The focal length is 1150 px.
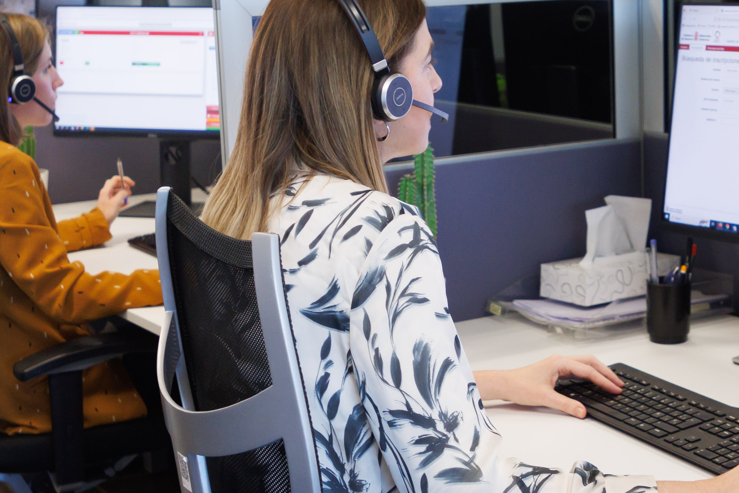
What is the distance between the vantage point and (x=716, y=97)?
165 cm

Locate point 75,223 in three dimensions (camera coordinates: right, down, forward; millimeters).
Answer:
(-627, -49, 2463)

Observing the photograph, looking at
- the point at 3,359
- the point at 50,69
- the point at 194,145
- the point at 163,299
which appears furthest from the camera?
the point at 194,145

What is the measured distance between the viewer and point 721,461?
1.25 m

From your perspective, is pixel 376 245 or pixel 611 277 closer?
pixel 376 245

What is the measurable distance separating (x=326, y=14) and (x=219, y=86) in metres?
0.55

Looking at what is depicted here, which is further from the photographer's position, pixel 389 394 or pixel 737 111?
pixel 737 111

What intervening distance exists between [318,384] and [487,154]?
79 cm

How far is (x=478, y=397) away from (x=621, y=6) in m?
0.99

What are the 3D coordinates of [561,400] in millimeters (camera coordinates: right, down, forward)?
(240, 192, 1439)

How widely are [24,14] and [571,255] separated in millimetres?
1378

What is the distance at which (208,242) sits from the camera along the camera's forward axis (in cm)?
110

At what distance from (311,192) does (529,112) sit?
3.42 feet

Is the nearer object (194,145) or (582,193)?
(582,193)

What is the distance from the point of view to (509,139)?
2139 millimetres

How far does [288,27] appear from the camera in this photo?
1.21 m

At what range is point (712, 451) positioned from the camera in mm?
1277

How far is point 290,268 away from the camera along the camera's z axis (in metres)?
1.12

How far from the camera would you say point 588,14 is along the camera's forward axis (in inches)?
92.2

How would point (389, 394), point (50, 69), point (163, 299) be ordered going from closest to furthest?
point (389, 394)
point (163, 299)
point (50, 69)

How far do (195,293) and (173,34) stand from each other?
163 centimetres

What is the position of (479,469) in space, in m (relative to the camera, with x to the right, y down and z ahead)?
(0.10, 0.21, 1.08)

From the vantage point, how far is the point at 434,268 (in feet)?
3.63
